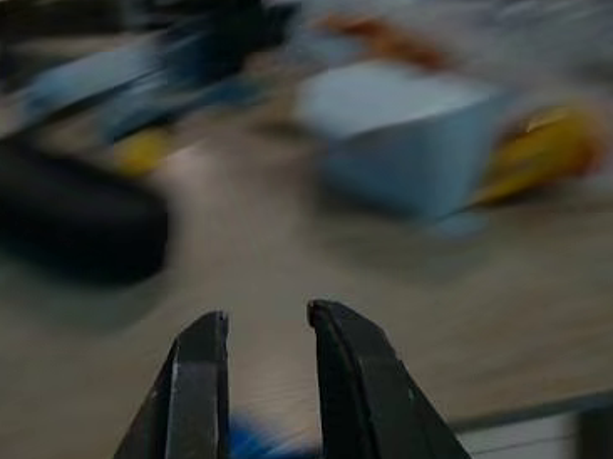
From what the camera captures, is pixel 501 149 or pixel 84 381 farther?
pixel 501 149

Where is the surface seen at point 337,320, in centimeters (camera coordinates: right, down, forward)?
(0.4, 1.3, 10.1)

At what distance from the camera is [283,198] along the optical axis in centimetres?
39.5

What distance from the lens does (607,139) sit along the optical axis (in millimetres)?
403

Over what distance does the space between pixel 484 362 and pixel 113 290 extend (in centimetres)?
16.2

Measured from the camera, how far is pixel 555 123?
395 millimetres

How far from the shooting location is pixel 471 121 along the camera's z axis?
0.35 metres

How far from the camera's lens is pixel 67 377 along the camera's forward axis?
10.00 inches

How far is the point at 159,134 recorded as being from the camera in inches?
19.12

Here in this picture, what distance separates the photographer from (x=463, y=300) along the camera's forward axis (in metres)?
0.31

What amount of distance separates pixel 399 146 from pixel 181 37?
1.066ft

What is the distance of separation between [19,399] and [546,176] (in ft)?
0.98

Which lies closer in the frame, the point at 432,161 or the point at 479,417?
the point at 479,417

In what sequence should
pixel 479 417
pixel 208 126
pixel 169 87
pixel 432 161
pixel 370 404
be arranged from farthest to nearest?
pixel 169 87 > pixel 208 126 > pixel 432 161 > pixel 479 417 > pixel 370 404

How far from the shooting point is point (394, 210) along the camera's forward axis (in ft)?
1.27

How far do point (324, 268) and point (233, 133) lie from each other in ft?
0.62

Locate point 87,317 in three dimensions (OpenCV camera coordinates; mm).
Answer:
(-95, 38, 288)

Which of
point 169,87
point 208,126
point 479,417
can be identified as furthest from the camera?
point 169,87

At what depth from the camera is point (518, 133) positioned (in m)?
0.39

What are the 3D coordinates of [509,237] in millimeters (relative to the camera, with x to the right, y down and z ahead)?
(103, 4, 364)

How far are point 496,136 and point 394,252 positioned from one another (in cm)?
8.5

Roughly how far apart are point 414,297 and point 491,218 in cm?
9.1

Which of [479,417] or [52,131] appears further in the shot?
[52,131]
